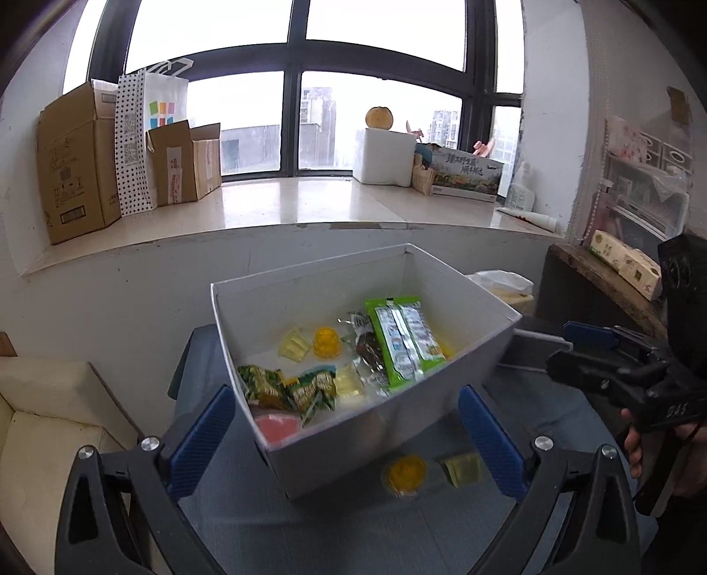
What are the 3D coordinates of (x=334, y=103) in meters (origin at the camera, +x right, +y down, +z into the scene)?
(-0.051, -0.717, 0.767)

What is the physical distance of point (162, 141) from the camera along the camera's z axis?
453mm

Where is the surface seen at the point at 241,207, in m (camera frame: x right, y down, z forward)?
(-0.222, -0.202, 0.504)

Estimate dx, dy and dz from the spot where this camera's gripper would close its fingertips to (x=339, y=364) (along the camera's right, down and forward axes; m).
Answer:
(-0.012, 0.041, 0.216)

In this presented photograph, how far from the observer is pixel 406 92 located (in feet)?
2.57

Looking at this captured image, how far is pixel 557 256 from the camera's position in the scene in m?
0.57

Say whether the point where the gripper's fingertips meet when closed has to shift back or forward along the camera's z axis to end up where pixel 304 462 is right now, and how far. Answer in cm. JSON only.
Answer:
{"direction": "forward", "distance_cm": 3.3}

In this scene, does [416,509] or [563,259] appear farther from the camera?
[563,259]

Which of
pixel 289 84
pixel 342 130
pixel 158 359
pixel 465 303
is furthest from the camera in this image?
pixel 342 130

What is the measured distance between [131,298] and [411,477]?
534mm

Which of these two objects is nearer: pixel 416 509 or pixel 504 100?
pixel 416 509

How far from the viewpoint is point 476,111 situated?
32.05 inches

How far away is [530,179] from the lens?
2.190 feet

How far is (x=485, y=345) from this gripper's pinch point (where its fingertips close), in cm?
16.2

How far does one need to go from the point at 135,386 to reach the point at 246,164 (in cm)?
79.0

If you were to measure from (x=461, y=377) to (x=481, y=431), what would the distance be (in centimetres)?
16.7

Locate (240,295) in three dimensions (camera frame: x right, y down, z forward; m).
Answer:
(-0.126, -0.012, 0.298)

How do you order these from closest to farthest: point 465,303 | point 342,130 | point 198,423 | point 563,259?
point 198,423, point 465,303, point 563,259, point 342,130

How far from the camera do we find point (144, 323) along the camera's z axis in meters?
0.43

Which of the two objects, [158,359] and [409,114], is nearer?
[158,359]

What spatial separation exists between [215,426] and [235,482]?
0.18m

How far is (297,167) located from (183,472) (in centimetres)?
97.8

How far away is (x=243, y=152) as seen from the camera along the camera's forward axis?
2.606 ft

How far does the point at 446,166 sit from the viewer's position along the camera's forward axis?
713 millimetres

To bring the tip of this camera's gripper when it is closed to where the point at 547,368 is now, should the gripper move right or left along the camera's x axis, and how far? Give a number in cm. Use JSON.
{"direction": "right", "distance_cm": 11.7}

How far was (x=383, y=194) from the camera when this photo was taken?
2.182 feet

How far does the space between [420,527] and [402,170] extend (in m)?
0.86
